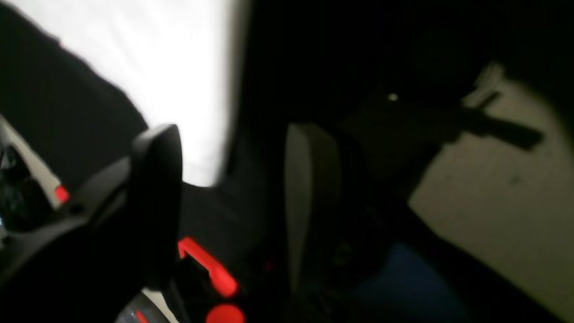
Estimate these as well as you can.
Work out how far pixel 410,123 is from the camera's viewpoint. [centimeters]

13.5 centimeters

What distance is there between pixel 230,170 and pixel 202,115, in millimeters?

34 millimeters

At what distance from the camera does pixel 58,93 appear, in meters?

0.319 meters

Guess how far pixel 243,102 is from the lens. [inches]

6.9 inches

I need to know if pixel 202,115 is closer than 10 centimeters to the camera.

No

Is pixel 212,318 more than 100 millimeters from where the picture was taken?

Yes

